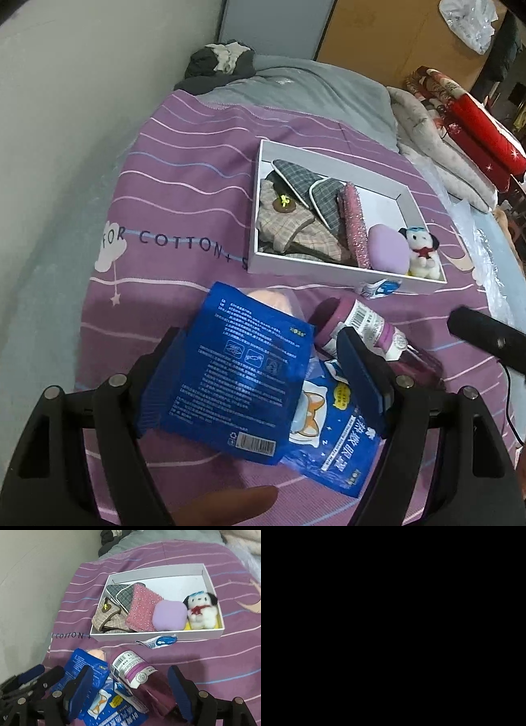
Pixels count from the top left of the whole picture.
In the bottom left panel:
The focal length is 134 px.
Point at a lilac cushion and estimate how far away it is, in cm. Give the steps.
Position in the image: (169, 616)
Endpoints: (152, 615), (187, 615)
Size in pixels = 187 − 152 = 35 px
Physical size ≈ 6.2 cm
Depth = focal length × physical size ÷ size in pixels = 134 × 6.2 ÷ 35 = 23.7 cm
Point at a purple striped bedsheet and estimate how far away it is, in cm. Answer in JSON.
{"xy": [224, 671], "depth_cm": 17.6}
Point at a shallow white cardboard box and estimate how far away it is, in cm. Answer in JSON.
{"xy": [195, 635], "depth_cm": 21.4}
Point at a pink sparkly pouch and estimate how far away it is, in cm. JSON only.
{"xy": [142, 609], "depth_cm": 24.5}
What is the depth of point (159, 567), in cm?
31.1
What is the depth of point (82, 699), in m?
0.084
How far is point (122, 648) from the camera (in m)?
0.266
